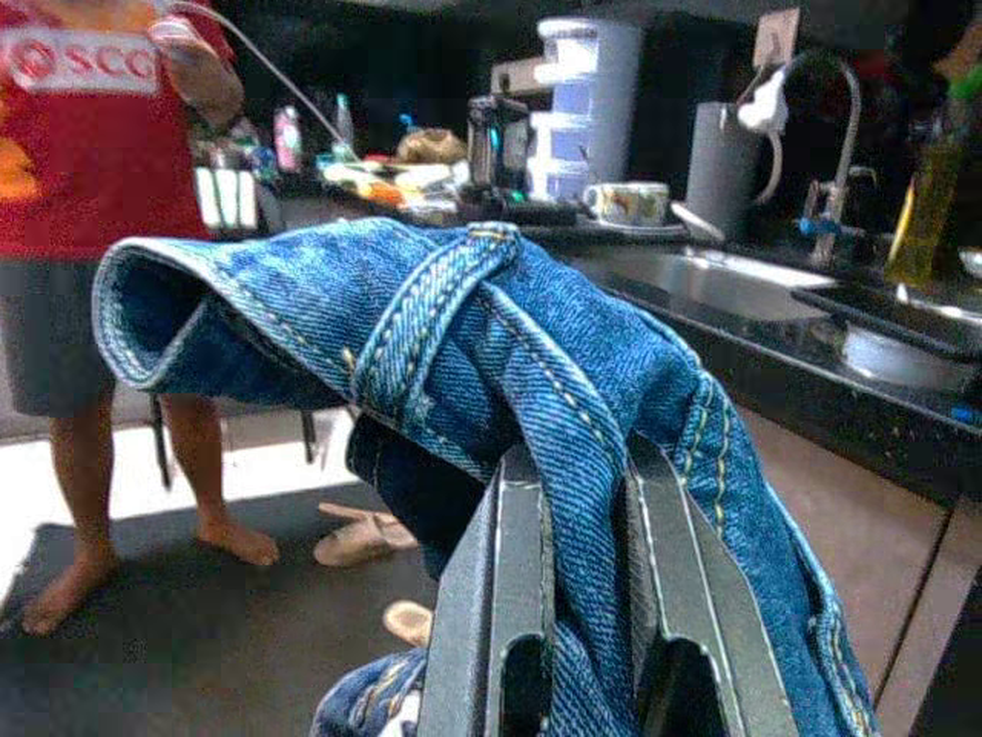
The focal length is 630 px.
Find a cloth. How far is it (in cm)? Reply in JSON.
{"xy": [59, 375], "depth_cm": 101.8}
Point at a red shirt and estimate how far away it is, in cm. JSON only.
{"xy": [97, 172], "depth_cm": 94.4}
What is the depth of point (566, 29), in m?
1.16
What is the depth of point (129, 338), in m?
0.11
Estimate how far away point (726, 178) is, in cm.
108.5
